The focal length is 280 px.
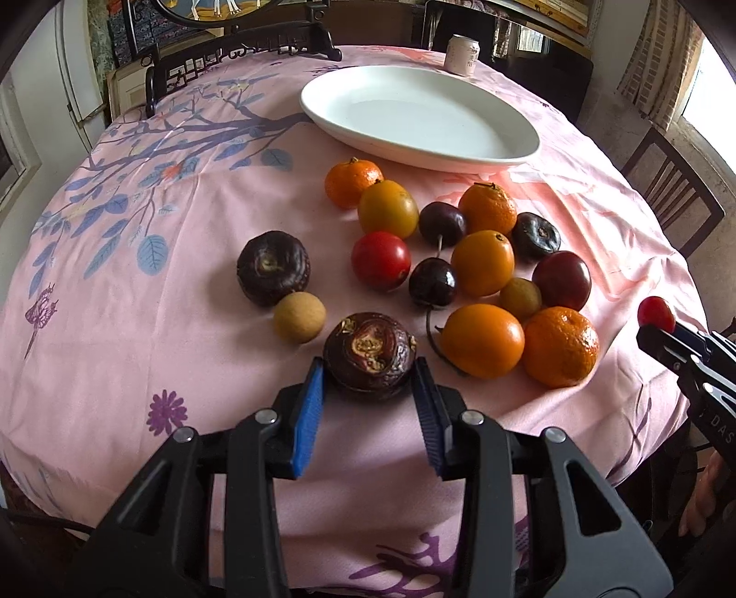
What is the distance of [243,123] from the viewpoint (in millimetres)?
250

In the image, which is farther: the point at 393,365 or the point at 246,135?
the point at 246,135

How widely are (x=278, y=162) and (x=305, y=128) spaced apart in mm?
64

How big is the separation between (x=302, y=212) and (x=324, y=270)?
5.0 centimetres

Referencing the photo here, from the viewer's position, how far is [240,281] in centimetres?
13.6

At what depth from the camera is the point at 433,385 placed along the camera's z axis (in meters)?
0.096

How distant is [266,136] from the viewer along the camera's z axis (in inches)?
9.18

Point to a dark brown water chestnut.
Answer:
[368, 357]

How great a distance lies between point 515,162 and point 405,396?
0.189 meters

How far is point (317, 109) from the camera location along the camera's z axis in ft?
0.763

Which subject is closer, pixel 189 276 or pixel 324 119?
pixel 189 276

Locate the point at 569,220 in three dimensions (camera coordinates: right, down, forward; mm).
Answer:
(186, -66, 206)

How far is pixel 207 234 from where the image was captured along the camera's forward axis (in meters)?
0.166

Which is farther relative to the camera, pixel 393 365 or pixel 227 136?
pixel 227 136

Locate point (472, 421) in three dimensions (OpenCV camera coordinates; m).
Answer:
(0.031, 0.038, 0.074)

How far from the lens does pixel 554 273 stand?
136 millimetres

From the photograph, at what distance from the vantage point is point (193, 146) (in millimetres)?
230

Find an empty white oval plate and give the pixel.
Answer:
(506,152)

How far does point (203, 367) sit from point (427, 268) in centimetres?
12.3
